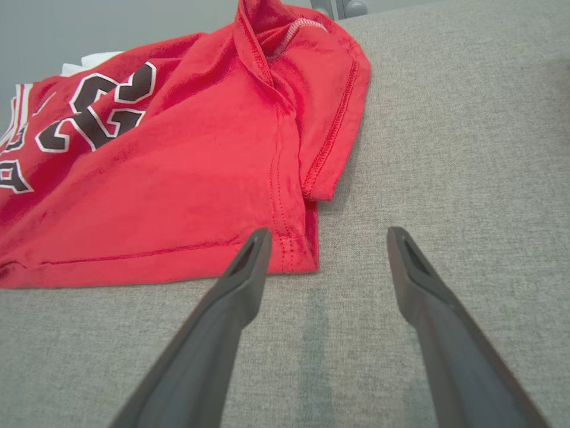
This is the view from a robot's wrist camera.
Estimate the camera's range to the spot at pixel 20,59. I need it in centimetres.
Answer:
71.9 cm
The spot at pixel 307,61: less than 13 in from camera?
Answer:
yes
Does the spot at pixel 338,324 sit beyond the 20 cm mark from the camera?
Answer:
no
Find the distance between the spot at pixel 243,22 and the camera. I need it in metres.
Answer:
0.233 m
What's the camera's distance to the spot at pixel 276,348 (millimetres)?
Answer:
143 mm
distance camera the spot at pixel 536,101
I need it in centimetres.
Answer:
16.2 cm
